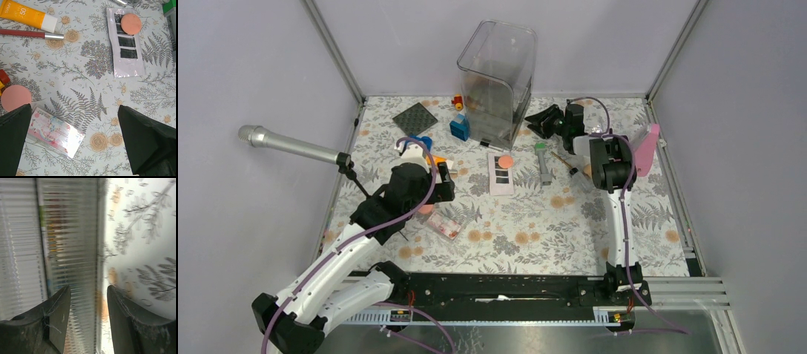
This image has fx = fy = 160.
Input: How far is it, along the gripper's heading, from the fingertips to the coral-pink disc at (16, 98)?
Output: about 9.5 cm
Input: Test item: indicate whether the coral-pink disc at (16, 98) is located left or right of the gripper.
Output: left
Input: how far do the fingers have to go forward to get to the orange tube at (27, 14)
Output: about 23.5 cm
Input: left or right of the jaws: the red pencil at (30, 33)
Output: left
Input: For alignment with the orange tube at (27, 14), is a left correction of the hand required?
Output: yes
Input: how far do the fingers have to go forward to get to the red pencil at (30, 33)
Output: about 20.9 cm
